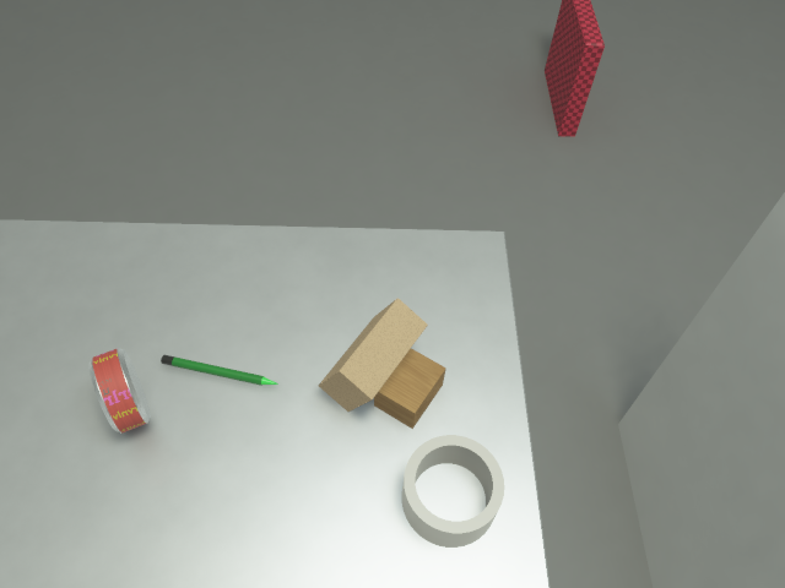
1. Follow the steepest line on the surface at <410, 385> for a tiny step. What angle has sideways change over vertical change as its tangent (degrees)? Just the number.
90
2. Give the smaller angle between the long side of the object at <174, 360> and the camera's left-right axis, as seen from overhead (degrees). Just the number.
13
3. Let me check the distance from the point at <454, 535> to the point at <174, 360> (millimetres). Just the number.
367
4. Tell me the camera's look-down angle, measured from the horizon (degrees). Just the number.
54
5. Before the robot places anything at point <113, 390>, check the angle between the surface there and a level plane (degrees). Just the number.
29
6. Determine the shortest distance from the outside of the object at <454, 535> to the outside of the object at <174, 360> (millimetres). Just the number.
177
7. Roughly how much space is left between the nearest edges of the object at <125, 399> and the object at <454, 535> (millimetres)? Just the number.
272
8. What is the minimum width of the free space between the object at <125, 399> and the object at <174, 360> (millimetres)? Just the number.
31
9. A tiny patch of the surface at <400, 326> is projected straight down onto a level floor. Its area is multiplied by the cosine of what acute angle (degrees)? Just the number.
26
